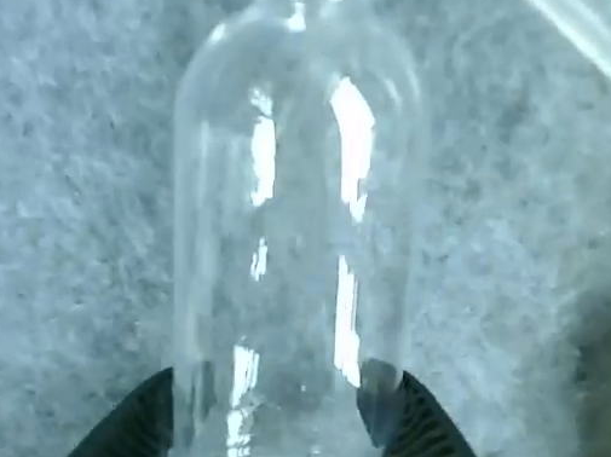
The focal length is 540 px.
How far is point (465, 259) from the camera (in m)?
0.122
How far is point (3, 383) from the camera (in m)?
0.134
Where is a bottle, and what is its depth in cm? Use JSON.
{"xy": [301, 128], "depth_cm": 10.5}
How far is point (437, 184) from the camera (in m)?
0.116
